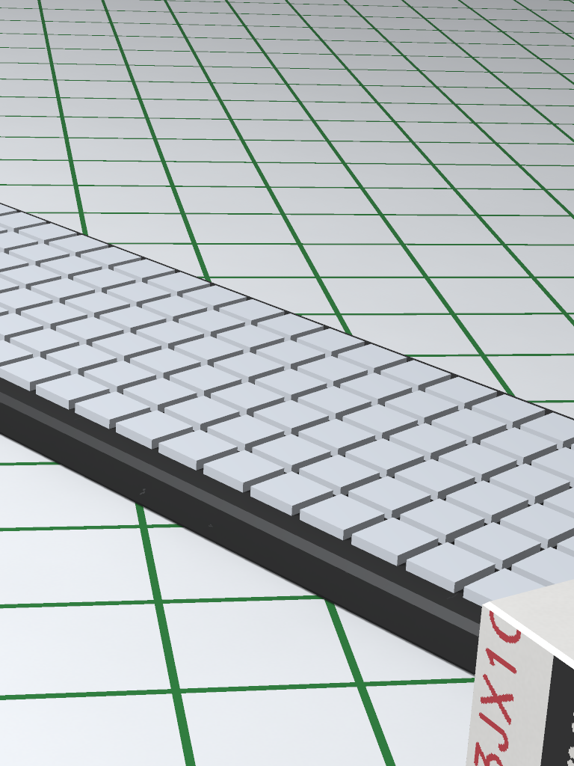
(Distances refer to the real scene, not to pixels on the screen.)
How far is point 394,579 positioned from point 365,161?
0.475m

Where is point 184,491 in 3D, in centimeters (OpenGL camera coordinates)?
(-2.8, -3.0, -51.3)

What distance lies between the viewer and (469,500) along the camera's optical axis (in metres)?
0.505

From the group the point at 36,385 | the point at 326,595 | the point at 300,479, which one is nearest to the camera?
the point at 326,595

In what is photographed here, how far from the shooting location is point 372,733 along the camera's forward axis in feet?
1.392

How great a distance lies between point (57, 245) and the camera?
0.702 metres

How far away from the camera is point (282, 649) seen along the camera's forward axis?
0.458 m

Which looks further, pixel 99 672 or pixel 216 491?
pixel 216 491

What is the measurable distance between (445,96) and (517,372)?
0.444 m

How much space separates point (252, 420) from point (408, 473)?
56 millimetres

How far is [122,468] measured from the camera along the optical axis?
530mm

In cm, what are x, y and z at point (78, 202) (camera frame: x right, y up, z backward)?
(-9.2, 8.0, -81.9)

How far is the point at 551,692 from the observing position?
29.3cm

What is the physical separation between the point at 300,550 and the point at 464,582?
4.6 centimetres

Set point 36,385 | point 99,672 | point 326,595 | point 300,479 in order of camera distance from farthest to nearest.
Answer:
1. point 36,385
2. point 300,479
3. point 326,595
4. point 99,672

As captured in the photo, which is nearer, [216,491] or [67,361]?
[216,491]

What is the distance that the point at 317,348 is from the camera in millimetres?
614

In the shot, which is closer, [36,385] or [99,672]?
[99,672]

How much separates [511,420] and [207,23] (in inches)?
28.66

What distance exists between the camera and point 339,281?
73.3 centimetres

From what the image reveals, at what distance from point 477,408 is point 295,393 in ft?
0.184

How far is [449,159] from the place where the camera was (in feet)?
3.036

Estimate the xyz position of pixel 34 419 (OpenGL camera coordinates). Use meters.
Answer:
(-0.076, -0.011, -0.556)
